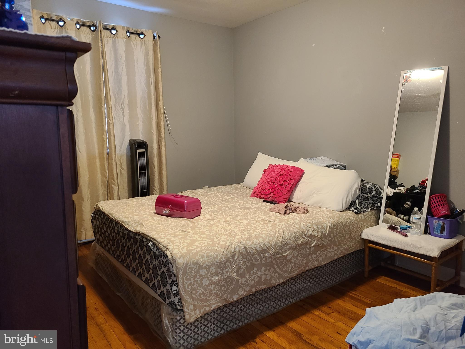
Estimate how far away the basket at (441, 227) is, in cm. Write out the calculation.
Opposite edges: (428, 226), (458, 226)
Physical size ≈ 22.2 cm
Size in pixels = 458 - 428 = 30 px
Focal length ≈ 350 px
Distance = focal length * physical size / size in pixels = 350 * 22.2 / 30 = 259.0 cm
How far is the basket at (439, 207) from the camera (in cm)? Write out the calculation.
Opposite edges: (436, 194), (442, 217)
Physical size ≈ 17.9 cm
Size in pixels = sqrt((442 - 436)^2 + (217 - 194)^2) = 24 px
Distance = focal length * physical size / size in pixels = 350 * 17.9 / 24 = 261.0 cm
